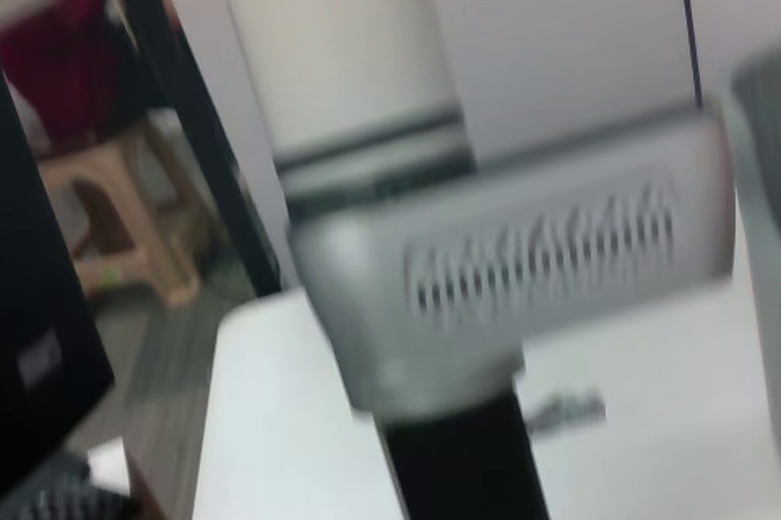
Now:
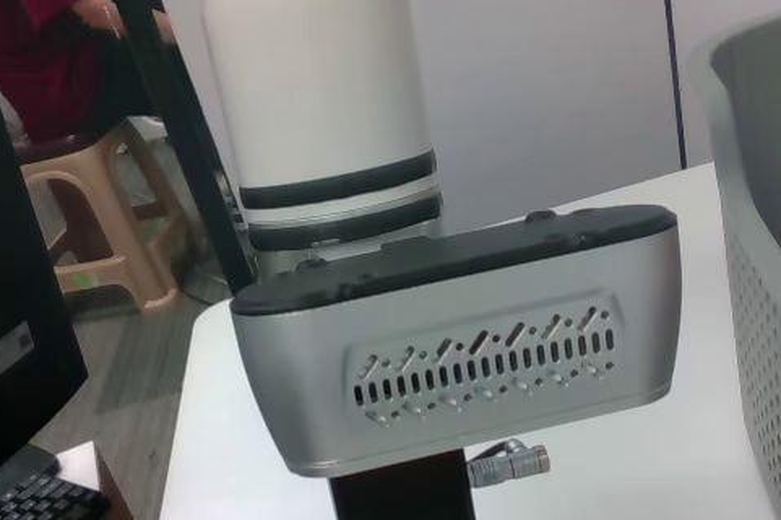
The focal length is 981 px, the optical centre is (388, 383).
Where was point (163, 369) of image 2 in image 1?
[187, 362]
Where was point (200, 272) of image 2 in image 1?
[222, 264]
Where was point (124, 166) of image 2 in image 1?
[144, 161]
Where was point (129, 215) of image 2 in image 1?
[150, 208]
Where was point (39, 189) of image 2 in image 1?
[62, 188]
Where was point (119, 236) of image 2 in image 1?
[140, 229]
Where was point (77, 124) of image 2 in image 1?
[97, 119]
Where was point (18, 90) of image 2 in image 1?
[38, 86]
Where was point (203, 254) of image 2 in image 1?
[225, 246]
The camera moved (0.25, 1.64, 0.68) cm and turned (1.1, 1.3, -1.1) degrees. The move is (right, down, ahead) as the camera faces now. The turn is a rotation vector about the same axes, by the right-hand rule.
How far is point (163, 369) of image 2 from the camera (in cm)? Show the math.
Same point in image 1: (187, 362)
Lens distortion: small
Corrected for the turn = (187, 362) rotated by (-1.1, -1.3, 1.1) degrees = (164, 377)
Parallax in y = 377 - 369 = 8 px, too small to triangulate
Depth by eye ≈ 225.8 cm
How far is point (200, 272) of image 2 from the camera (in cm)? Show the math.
Same point in image 1: (222, 264)
Lens distortion: small
Corrected for the turn = (222, 264) rotated by (-1.1, -1.3, 1.1) degrees = (202, 279)
Parallax in y = 279 - 272 = 7 px, too small to triangulate
Depth by eye ≈ 263.6 cm
